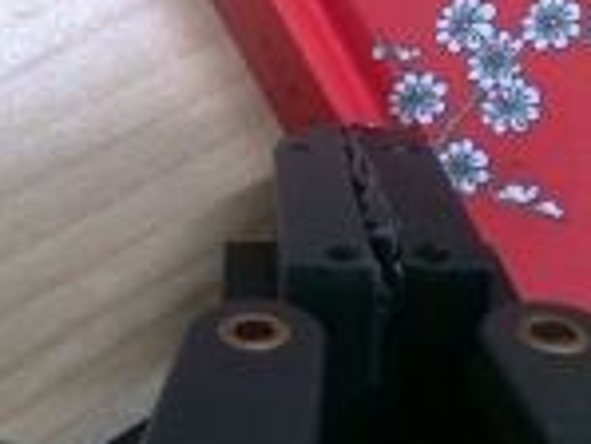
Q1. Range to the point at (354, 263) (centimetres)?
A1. about 7.4 cm

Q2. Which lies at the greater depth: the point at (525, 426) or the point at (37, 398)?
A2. the point at (37, 398)

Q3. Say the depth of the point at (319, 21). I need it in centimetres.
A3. about 10.0 cm

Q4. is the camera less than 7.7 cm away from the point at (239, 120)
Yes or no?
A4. no

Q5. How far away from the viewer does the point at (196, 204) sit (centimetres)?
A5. about 10.4 cm

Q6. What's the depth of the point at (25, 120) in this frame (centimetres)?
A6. about 9.4 cm

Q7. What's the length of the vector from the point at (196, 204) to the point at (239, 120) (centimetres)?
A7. about 1.2 cm

